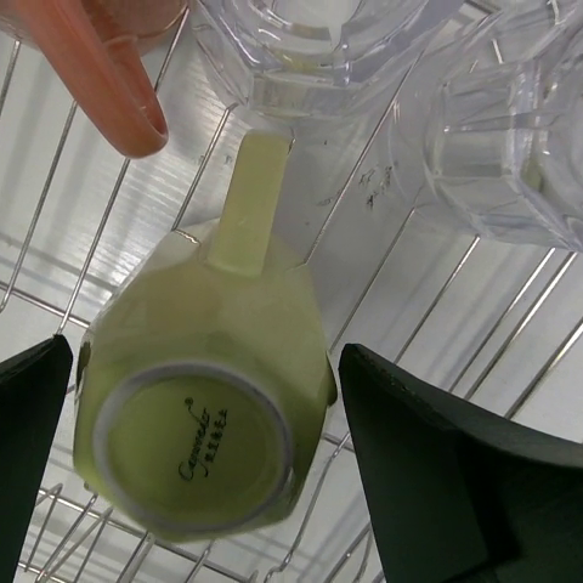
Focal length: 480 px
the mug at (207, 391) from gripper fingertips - 44 millimeters.
